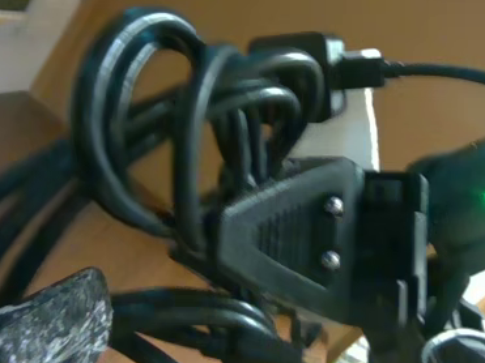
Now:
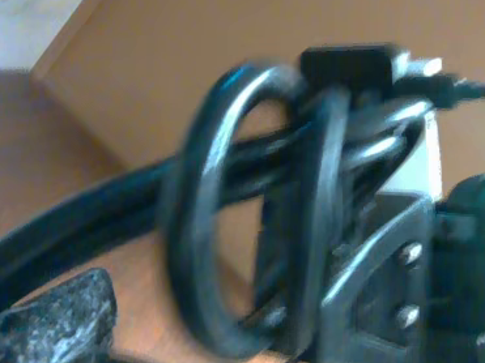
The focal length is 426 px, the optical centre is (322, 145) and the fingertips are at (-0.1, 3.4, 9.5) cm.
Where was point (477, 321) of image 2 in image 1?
[402, 268]
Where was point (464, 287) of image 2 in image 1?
[390, 240]
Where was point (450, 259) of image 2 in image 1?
[377, 217]
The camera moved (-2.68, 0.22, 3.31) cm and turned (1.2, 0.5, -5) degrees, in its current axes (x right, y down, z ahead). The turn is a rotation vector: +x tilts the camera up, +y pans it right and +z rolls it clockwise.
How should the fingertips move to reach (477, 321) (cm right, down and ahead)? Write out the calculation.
Match in image 1: (402, 268)
Lens distortion: small
Without the rotation = (402, 268) rotated by (-1.2, -0.5, 5) degrees = (387, 284)
Shift in x = 387 - 477 = -90 px
Pixels from centre = 387 - 322 = 65 px
Depth = (focal length * move right - pixels from centre * move ahead) / shift = (426 * (-2.68) - 65 * 3.31) / (-90) = (-1141.68 - 215.15) / (-90) = -1356.83 / (-90) = 15.1 cm
Right of the camera = (x - centre x) * depth / focal length = (477 - 322) * 15.1 / 426 = 5.5 cm
Down from the camera = (y - centre y) * depth / focal length = (321 - 145) * 15.1 / 426 = 6.2 cm
From the fingertips = (right, down, depth) - fingertips = (5.5, 6.2, 15.1) - (-0.1, 3.4, 9.5) = (5.6, 2.8, 5.6) cm
Between the fingers? no
